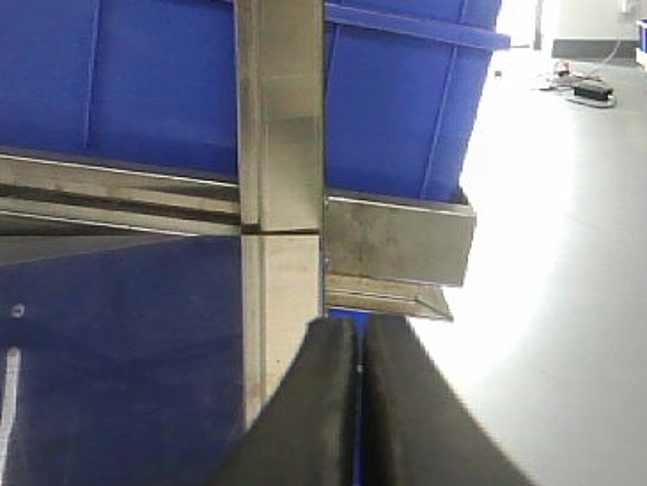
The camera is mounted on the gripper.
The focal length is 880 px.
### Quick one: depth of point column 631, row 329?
93.3 inches from the camera.

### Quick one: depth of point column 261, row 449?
3.4 inches from the camera.

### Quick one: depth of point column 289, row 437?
3.4 inches from the camera.

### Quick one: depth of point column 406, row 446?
3.3 inches from the camera.

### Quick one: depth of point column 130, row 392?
18.4 inches from the camera.

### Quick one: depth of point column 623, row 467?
73.1 inches from the camera.

